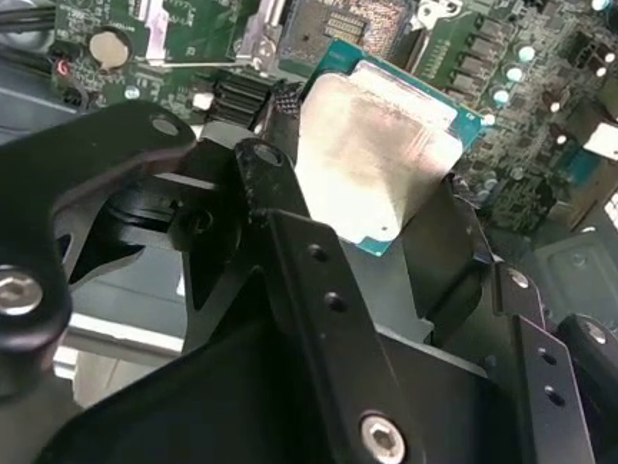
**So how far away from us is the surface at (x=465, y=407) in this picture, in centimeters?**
About 8.3 cm

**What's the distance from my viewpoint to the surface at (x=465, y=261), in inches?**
About 4.9 in

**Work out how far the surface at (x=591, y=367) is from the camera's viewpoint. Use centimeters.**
About 10.4 cm

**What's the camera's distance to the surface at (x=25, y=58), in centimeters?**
About 31.8 cm

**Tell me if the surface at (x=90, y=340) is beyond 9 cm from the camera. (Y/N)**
Y

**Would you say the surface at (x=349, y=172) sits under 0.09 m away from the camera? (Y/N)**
N

